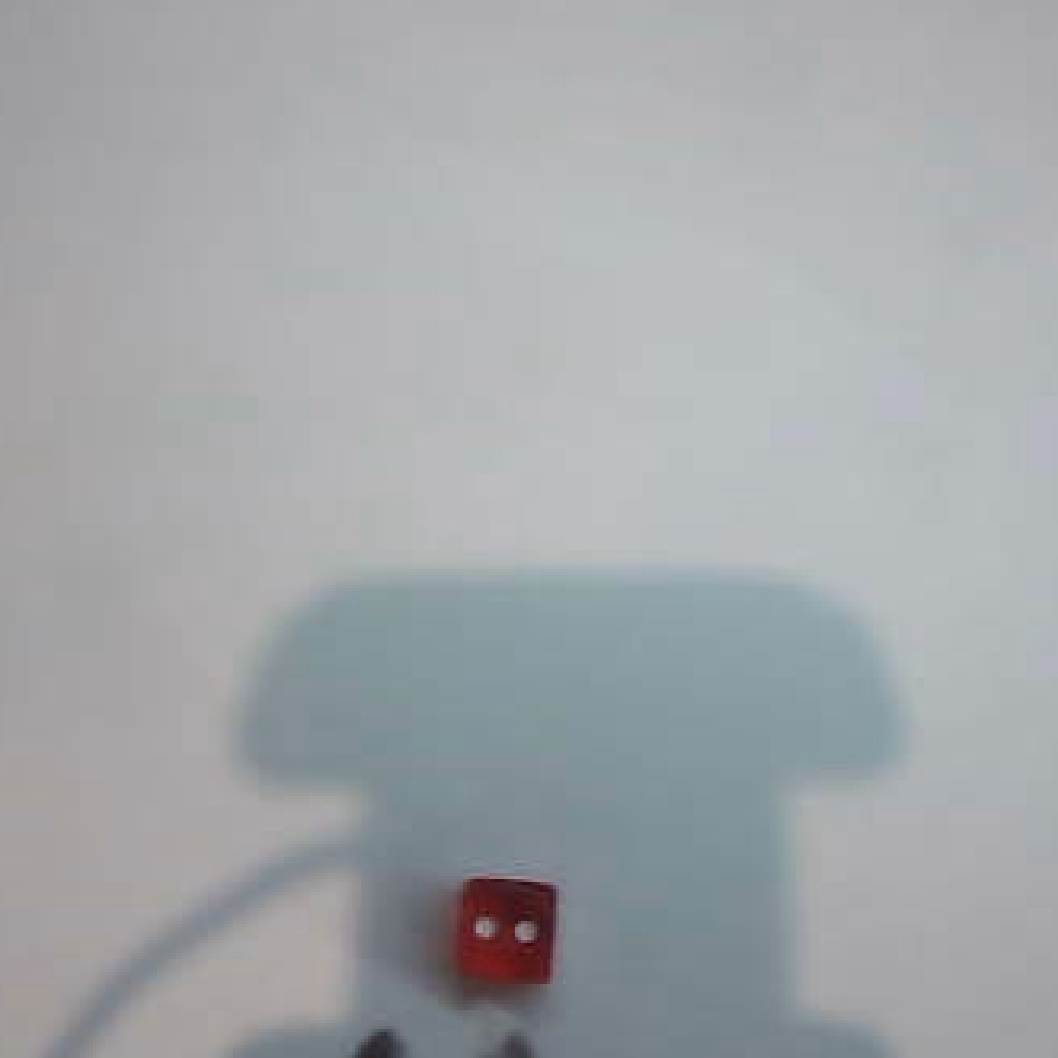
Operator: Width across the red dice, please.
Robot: 1.2 cm
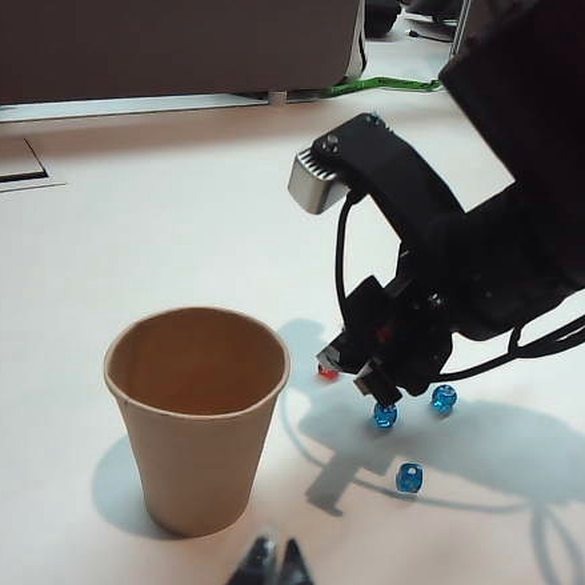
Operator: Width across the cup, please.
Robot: 6.6 cm
